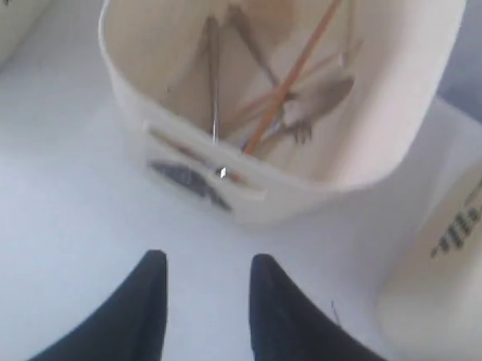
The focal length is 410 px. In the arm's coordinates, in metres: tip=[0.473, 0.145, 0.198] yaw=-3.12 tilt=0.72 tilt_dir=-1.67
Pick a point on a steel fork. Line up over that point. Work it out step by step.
Steel fork: at (306, 124)
Spot straight below the gripper: (181, 318)
Gap right in the picture ≈ 0.105 m
Gap up in the picture ≈ 0.169 m
Picture right, in the arm's axes = (cos(yaw), sin(yaw)) = (cos(-3.12), sin(-3.12)) = (-1.000, -0.022)
Picture up, in the arm's axes = (-sin(yaw), cos(yaw)) = (0.022, -1.000)
Move = gap right × picture right + gap up × picture up = 0.105 × (-1.000, -0.022) + 0.169 × (0.022, -1.000) = (-0.101, -0.171) m
Target = tip + move = (0.473, 0.145) + (-0.101, -0.171) = (0.372, -0.026) m
Length of the move = √((-0.101)² + (-0.171)²) = 0.199 m
Lined up already (within 0.02 m)? 0.199 ≥ 0.02, so no
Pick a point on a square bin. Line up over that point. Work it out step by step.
Square bin: at (420, 293)
Spot straight below the gripper: (181, 318)
Gap right in the picture ≈ 0.164 m
Gap up in the picture ≈ 0.018 m
Picture right, in the arm's axes = (cos(yaw), sin(yaw)) = (cos(-3.12), sin(-3.12)) = (-1.000, -0.022)
Picture up, in the arm's axes = (-sin(yaw), cos(yaw)) = (0.022, -1.000)
Move = gap right × picture right + gap up × picture up = 0.164 × (-1.000, -0.022) + 0.018 × (0.022, -1.000) = (-0.164, -0.022) m
Target = tip + move = (0.473, 0.145) + (-0.164, -0.022) = (0.309, 0.123) m
Length of the move = √((-0.164)² + (-0.022)²) = 0.165 m
Lined up already (within 0.02 m)? 0.165 ≥ 0.02, so no
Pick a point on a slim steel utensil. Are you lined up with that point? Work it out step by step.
Slim steel utensil: at (213, 83)
Spot straight below the gripper: (181, 318)
Gap right in the picture ≈ 0.019 m
Gap up in the picture ≈ 0.202 m
Picture right, in the arm's axes = (cos(yaw), sin(yaw)) = (cos(-3.12), sin(-3.12)) = (-1.000, -0.022)
Picture up, in the arm's axes = (-sin(yaw), cos(yaw)) = (0.022, -1.000)
Move = gap right × picture right + gap up × picture up = 0.019 × (-1.000, -0.022) + 0.202 × (0.022, -1.000) = (-0.015, -0.202) m
Target = tip + move = (0.473, 0.145) + (-0.015, -0.202) = (0.458, -0.057) m
Length of the move = √((-0.015)² + (-0.202)²) = 0.203 m
Lined up (within 0.02 m)? 0.203 ≥ 0.02, so no
